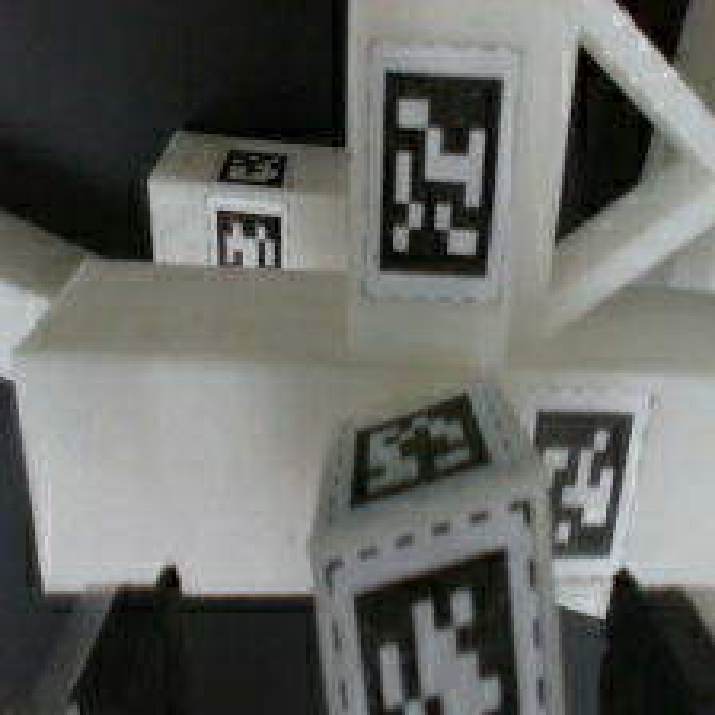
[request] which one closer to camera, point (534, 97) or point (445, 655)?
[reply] Point (445, 655)
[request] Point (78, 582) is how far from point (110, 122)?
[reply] 0.105 m
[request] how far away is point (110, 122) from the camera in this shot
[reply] 0.170 m
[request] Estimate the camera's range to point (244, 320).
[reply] 0.097 m
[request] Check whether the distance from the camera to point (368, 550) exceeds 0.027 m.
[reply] Yes
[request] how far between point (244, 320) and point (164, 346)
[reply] 0.015 m
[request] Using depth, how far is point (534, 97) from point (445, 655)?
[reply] 0.056 m
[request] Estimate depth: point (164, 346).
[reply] 0.090 m
